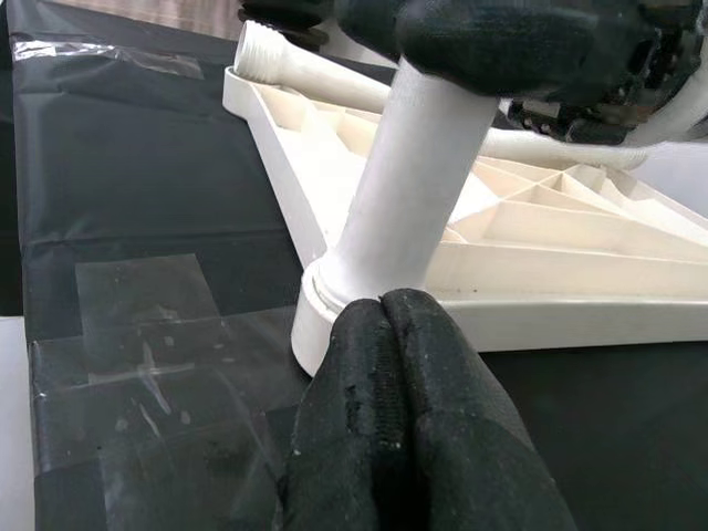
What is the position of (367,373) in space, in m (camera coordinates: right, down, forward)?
(0.001, 0.015, 0.066)

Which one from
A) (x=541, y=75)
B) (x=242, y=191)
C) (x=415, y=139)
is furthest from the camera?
(x=242, y=191)

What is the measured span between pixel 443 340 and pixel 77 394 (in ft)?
0.397

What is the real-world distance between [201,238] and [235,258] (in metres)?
0.023

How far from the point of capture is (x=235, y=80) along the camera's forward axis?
1.155ft

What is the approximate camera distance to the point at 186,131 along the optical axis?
32.6 cm

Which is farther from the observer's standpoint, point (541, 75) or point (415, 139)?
point (415, 139)

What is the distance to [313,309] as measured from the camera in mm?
145

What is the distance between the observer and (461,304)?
16.1 cm

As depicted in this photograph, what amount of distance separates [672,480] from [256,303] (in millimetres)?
191

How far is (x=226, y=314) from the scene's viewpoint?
0.183 metres

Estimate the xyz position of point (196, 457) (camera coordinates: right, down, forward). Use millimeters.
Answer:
(-48, 56, 132)

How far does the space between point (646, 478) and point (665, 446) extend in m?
0.027

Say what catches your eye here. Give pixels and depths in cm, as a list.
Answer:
- leg (414,187): 11.7 cm

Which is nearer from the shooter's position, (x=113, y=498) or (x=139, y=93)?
(x=113, y=498)

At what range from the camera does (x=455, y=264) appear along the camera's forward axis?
17.0cm

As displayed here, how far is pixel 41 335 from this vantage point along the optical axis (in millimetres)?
149

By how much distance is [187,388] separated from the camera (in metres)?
0.150
